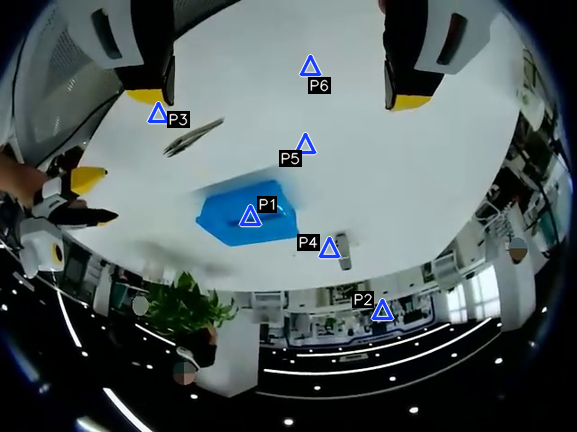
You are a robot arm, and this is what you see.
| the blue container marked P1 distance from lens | 40cm |
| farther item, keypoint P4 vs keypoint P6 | keypoint P4 |
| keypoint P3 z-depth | 21cm |
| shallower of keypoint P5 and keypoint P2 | keypoint P5 |
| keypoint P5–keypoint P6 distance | 11cm |
